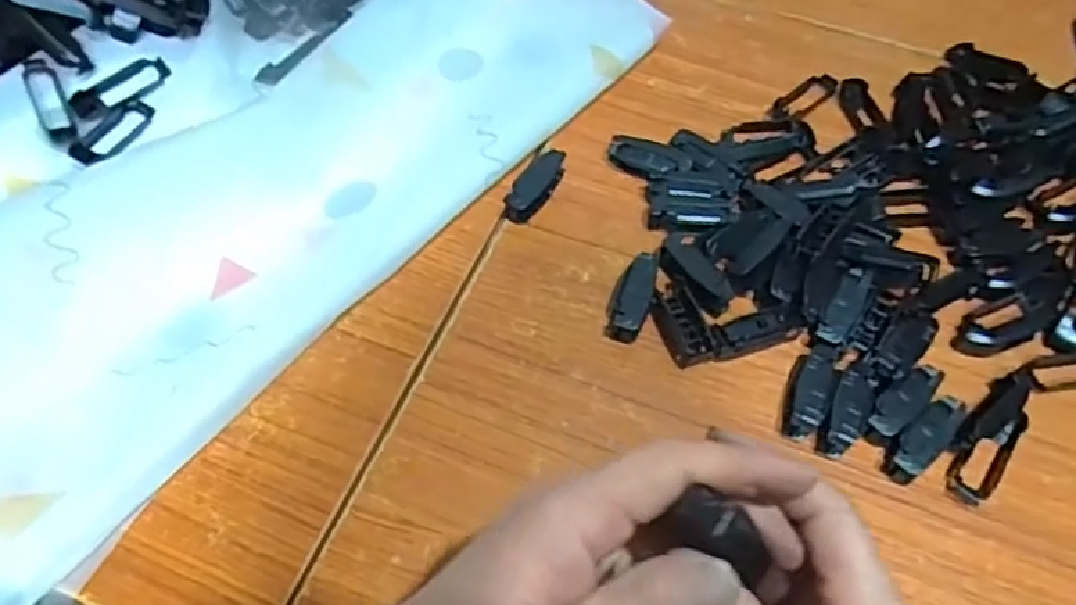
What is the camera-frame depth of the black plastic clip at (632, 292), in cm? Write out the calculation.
Edge pixels: (647, 252), (617, 341)
Actual size across the line of sight: about 5.0 cm
Size in the image = sqrt((647 - 617)^2 + (341 - 252)^2) = 94 px
Focal length: about 790 px
Distance = focal length * actual size / size in the image = 790 * 5.0 / 94 = 42.0 cm
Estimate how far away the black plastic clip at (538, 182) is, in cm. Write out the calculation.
Edge pixels: (561, 151), (508, 220)
Actual size across the line of sight: about 5.0 cm
Size in the image = sqrt((561 - 508)^2 + (220 - 151)^2) = 87 px
Distance = focal length * actual size / size in the image = 790 * 5.0 / 87 = 45.4 cm
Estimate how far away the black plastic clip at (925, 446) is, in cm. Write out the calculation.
Edge pixels: (888, 476), (962, 402)
Actual size across the line of sight: about 5.0 cm
Size in the image = sqrt((962 - 888)^2 + (476 - 402)^2) = 105 px
Distance = focal length * actual size / size in the image = 790 * 5.0 / 105 = 37.6 cm
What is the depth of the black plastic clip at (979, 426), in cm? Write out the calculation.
Edge pixels: (1024, 369), (957, 498)
Actual size across the line of sight: about 7.0 cm
Size in the image = sqrt((1024 - 957)^2 + (498 - 369)^2) = 145 px
Distance = focal length * actual size / size in the image = 790 * 7.0 / 145 = 38.1 cm
